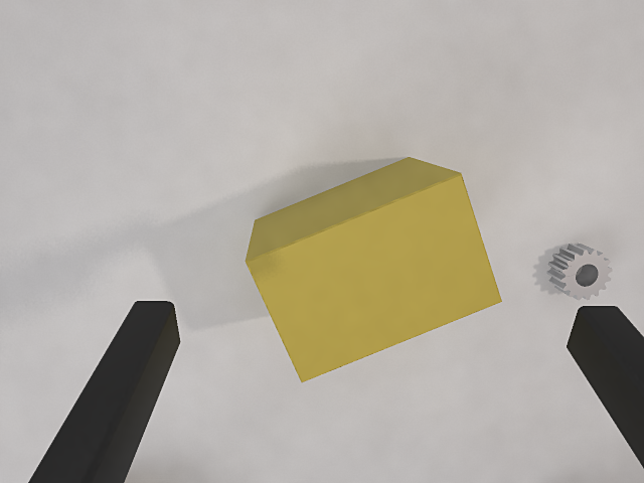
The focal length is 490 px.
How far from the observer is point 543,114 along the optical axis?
0.827 ft

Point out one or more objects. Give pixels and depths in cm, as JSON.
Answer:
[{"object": "block", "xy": [370, 265], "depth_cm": 18.4}, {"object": "gear", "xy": [587, 276], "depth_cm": 27.0}]

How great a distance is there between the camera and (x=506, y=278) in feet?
0.90

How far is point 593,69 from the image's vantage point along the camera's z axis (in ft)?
0.82

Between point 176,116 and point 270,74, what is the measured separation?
0.05 metres

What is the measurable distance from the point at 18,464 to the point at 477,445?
10.48 inches

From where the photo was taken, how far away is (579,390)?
0.29m

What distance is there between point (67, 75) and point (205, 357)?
15.7 cm

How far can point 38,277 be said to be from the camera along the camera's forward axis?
0.823 ft

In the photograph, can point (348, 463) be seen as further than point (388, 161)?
Yes

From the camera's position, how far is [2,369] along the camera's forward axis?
261 mm

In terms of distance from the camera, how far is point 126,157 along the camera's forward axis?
0.24 m

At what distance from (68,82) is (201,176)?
7.4cm

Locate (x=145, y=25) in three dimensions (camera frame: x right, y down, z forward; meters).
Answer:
(-0.081, -0.100, 0.226)

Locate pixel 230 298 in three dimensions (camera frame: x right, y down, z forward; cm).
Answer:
(-4.9, 3.0, 26.2)

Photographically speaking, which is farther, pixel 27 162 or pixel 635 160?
pixel 635 160

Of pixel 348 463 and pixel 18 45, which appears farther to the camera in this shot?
pixel 348 463

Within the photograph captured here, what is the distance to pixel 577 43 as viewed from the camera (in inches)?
9.64
